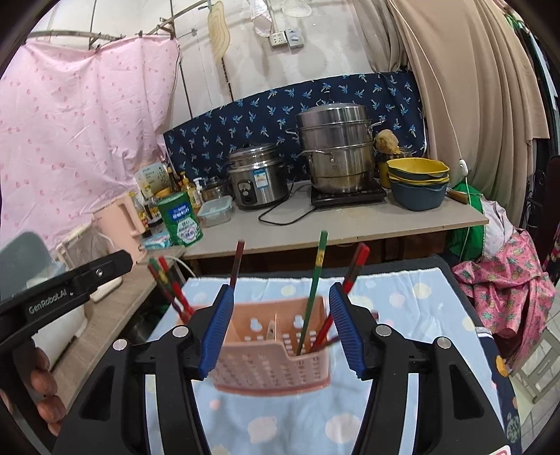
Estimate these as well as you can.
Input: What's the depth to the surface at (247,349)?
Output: Maybe 20.5 cm.
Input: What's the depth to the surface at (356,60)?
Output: Maybe 84.5 cm.
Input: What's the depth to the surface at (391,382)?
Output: Maybe 5.0 cm.
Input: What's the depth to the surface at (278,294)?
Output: Maybe 46.8 cm.
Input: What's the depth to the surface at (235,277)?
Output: Maybe 25.1 cm.
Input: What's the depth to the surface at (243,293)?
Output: Maybe 49.1 cm.
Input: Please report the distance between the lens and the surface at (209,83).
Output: Close to 99.9 cm.
